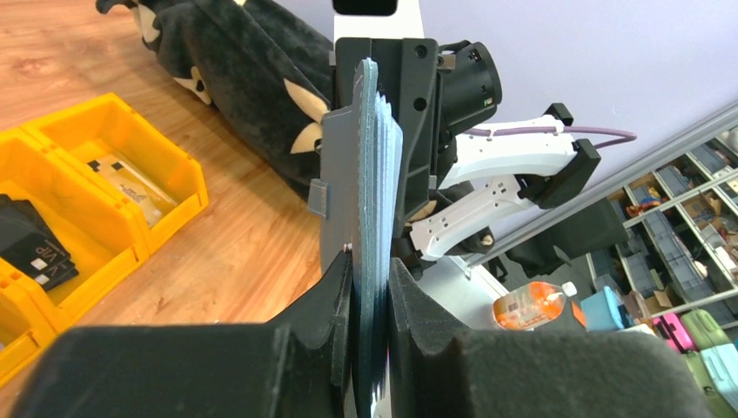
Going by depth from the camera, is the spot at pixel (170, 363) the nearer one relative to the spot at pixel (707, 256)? Yes.
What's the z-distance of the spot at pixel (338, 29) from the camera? Approx. 0.232 m.
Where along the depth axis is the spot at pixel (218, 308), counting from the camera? Approx. 0.504 m.
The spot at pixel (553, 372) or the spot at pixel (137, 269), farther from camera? The spot at pixel (137, 269).
